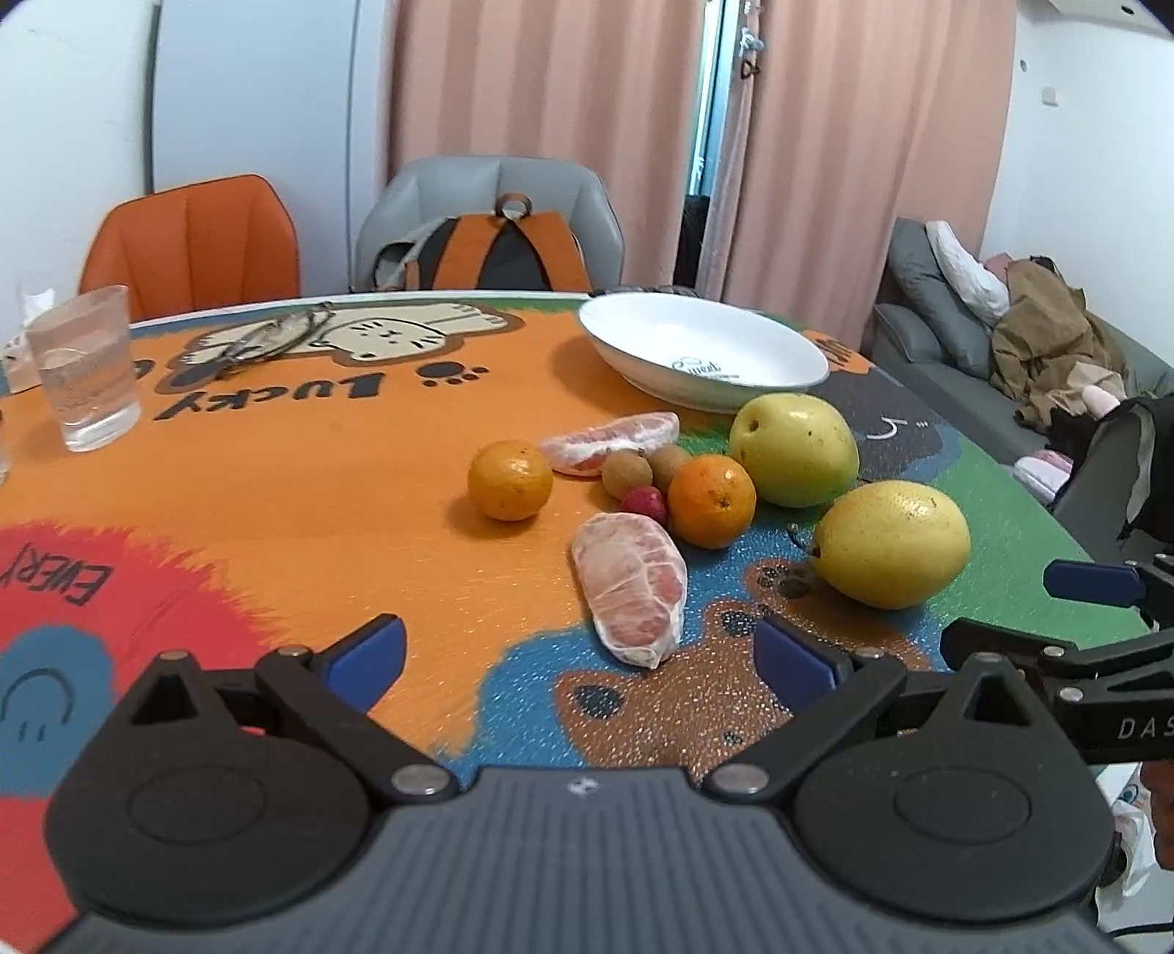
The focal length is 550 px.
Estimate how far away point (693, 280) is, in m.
1.71
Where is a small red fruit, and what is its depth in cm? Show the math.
Location: (646, 501)
Edge pixels: (625, 493), (667, 509)
Size in the image = √((667 - 625)² + (509 - 493)²) = 45 px
Real size ≈ 2.0 cm
Depth = focal length × real size / size in the image = 550 × 2.0 / 45 = 24.4 cm
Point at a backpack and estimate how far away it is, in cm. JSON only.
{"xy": [503, 253], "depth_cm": 77.4}
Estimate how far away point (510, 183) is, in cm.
86.5
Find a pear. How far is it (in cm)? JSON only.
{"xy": [890, 544], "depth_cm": 19.6}
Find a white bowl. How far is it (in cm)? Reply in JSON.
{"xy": [695, 352], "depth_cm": 44.8}
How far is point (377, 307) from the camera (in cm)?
48.1
